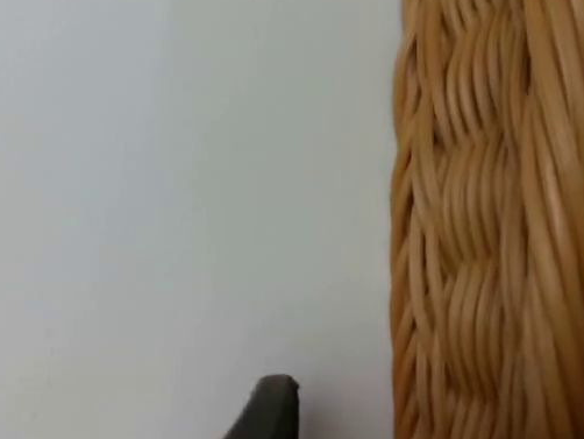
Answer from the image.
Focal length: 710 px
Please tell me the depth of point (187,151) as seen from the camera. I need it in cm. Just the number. 14.4
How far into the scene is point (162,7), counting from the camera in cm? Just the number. 14.5
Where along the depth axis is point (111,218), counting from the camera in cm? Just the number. 13.6
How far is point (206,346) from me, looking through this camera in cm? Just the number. 14.2
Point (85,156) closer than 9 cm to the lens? no
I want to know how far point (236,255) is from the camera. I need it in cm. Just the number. 14.7
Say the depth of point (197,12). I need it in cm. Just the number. 14.9
